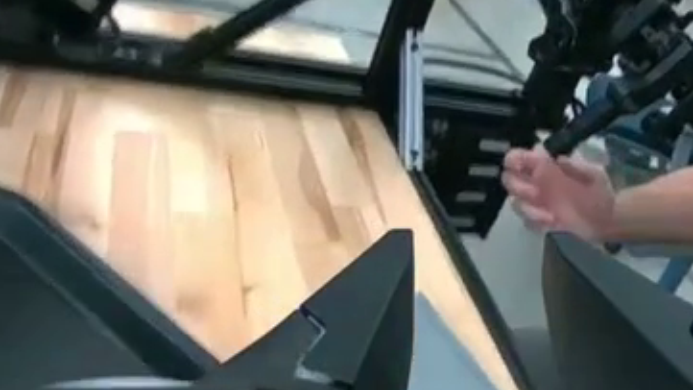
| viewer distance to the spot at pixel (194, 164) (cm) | 62.8 |
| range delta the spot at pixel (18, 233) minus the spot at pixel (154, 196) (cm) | -8.3 |
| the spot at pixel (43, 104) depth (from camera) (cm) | 63.5 |
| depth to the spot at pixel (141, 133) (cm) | 64.3 |
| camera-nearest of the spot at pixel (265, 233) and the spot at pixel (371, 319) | spot at pixel (371, 319) |
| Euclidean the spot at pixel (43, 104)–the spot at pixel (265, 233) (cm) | 25.8 |
